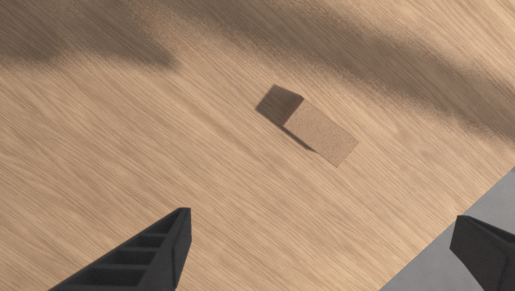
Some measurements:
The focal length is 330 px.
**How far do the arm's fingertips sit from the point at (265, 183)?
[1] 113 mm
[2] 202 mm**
2

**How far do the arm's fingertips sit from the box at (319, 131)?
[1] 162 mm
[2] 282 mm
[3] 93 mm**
1

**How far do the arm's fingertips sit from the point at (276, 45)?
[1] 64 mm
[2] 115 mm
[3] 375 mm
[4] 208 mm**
4

